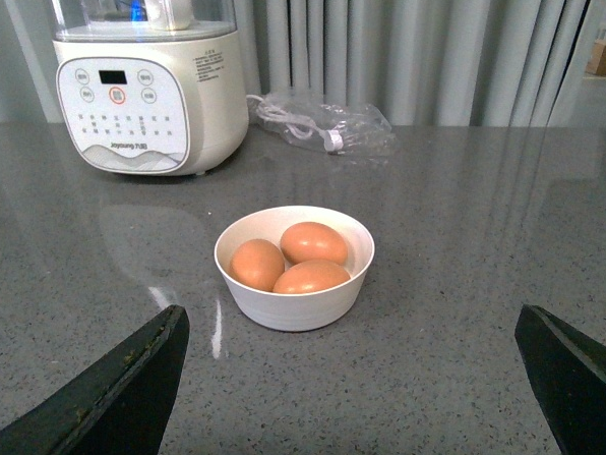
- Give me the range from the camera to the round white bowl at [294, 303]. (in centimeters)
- 26.1 cm
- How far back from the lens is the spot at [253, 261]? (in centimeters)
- 29.6 cm
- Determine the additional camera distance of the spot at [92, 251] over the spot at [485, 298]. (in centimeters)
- 6.9 cm
